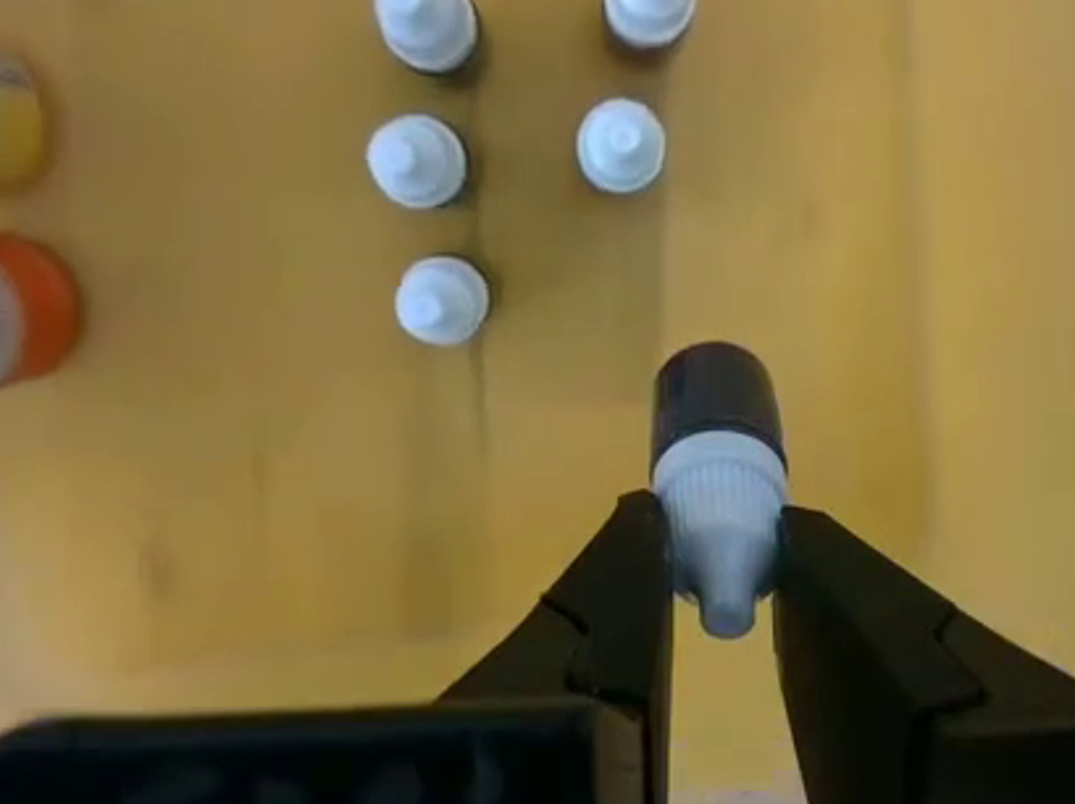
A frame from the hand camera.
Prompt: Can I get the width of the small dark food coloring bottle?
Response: about 0.6 inches

